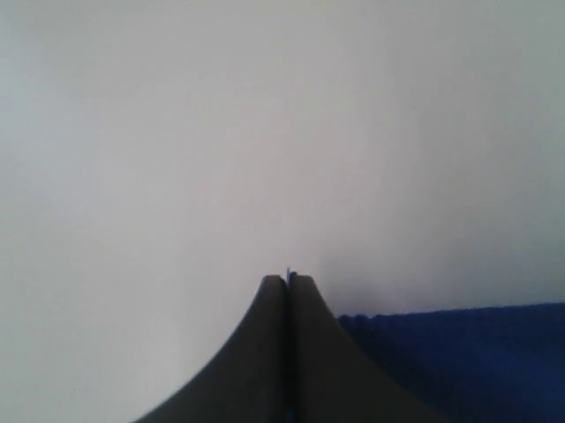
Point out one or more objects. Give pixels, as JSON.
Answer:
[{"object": "towel", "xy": [459, 361]}]

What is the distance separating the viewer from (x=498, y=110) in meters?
0.186

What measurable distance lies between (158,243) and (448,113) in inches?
5.34

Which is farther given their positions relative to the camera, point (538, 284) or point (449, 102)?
point (449, 102)

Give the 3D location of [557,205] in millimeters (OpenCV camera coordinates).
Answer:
(104, 5, 166)

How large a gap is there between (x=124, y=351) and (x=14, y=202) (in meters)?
0.090

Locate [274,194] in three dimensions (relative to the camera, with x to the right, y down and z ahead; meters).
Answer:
(-0.003, 0.001, 0.184)

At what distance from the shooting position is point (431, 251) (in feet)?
0.541

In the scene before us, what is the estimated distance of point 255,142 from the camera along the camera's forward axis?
0.645ft

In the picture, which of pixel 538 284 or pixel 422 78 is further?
pixel 422 78

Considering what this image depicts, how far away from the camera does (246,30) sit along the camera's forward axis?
226 mm

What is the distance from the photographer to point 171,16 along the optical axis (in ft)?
0.783

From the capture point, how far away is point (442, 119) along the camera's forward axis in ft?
0.618

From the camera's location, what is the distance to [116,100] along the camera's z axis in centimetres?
21.8

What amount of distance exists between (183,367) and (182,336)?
0.036 feet

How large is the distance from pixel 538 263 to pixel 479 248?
0.066 ft

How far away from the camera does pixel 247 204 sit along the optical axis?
18.4 cm
